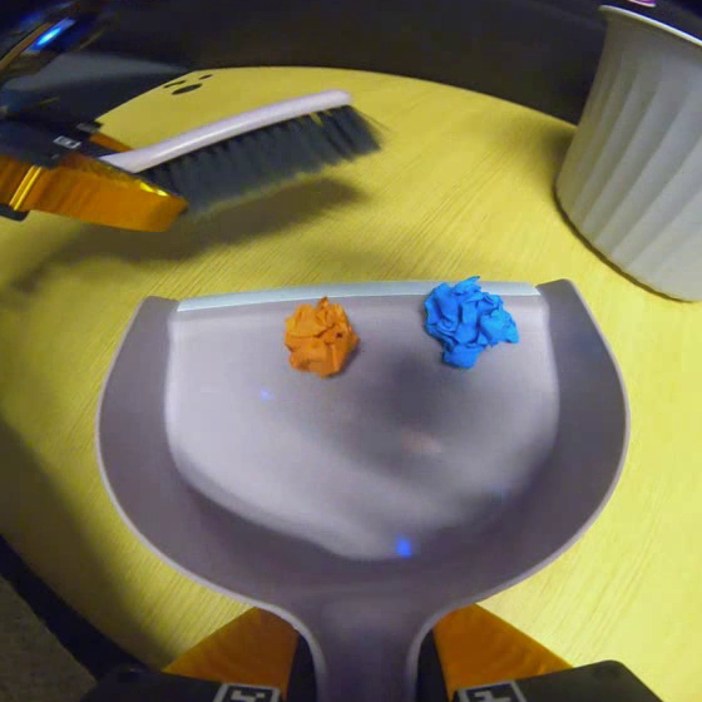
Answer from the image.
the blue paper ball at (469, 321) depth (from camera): 6.7 in
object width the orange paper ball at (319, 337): 1.2 in
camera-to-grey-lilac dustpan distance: 6.5 in
